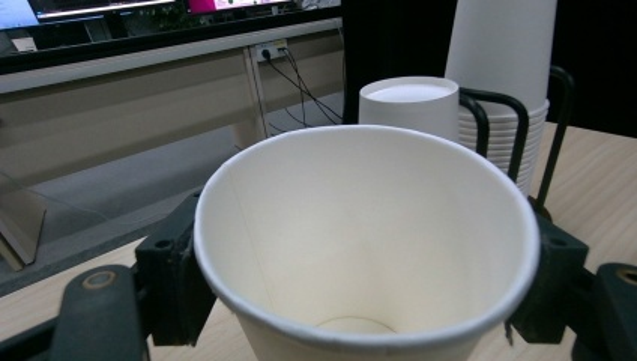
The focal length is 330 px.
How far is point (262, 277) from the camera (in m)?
0.10
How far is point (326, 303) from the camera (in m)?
0.12
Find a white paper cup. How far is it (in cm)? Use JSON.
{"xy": [368, 238], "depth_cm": 10.3}
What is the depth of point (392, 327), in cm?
11.8
